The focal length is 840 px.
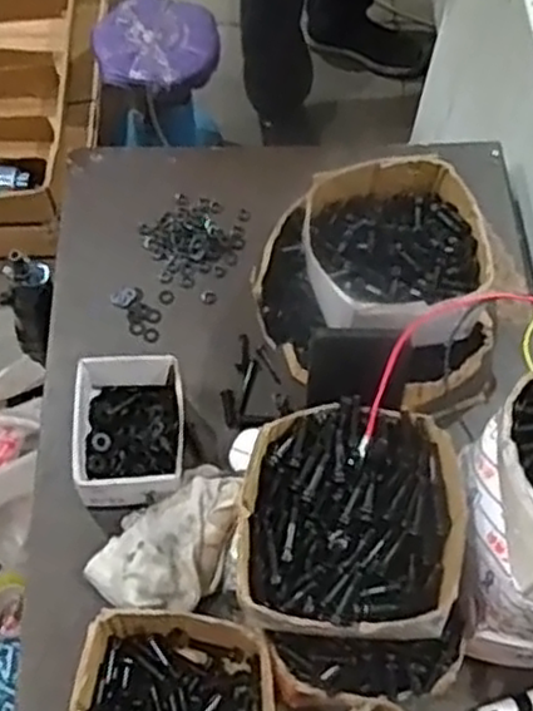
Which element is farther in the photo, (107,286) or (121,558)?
(107,286)

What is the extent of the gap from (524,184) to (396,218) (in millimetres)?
304

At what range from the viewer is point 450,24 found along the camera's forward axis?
1.303 metres

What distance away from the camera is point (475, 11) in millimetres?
1169

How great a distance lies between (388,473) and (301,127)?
49.70 inches

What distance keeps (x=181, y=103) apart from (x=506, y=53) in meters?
0.755

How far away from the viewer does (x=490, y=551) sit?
56.3cm

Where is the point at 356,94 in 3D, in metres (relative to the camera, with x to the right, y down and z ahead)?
(0.195, -0.564, 1.826)

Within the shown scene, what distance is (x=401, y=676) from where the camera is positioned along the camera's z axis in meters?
0.605

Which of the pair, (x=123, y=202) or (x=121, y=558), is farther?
(x=123, y=202)

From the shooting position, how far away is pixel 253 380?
800 millimetres

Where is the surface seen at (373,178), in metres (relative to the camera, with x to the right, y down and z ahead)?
(0.095, -0.157, 0.750)

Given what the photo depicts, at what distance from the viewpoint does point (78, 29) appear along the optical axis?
1.714 m

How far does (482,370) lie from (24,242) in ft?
3.621

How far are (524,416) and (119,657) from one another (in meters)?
0.370

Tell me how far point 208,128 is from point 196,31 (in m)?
0.218

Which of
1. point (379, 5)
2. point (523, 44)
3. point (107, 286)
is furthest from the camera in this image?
point (379, 5)

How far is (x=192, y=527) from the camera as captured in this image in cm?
68.4

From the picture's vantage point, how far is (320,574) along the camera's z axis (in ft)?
1.907

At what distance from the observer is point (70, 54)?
1.678 metres

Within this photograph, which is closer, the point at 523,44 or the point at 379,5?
the point at 523,44

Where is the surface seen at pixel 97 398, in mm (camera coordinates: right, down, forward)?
(-155, 39, 766)

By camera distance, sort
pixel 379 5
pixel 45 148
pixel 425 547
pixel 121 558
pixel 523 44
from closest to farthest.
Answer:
pixel 425 547, pixel 121 558, pixel 523 44, pixel 45 148, pixel 379 5
